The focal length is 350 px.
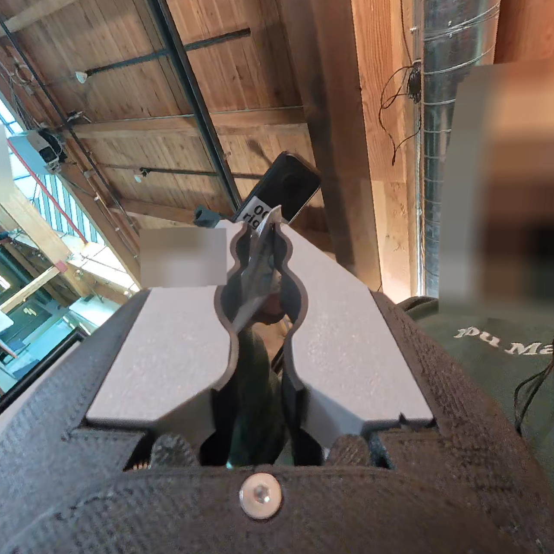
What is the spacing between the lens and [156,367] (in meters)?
0.074

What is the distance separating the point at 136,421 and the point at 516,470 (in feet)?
0.214

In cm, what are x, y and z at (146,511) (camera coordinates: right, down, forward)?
(-1.8, 3.2, 5.0)

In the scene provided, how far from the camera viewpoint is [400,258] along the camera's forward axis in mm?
2435

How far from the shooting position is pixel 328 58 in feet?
5.407

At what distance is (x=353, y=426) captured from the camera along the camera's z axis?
6.6 cm

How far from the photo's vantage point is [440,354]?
8.0cm

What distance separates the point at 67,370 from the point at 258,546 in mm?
51

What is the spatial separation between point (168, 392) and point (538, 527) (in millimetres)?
63

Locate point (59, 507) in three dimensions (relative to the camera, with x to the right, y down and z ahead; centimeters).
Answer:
(-3.2, 3.3, 5.1)

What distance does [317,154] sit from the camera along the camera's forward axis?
208.9 cm

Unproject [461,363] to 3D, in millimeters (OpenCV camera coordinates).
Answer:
(148, 68, 292)

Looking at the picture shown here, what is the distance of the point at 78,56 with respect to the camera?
365.1 centimetres

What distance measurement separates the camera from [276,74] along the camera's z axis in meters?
2.579

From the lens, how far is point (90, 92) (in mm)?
3990
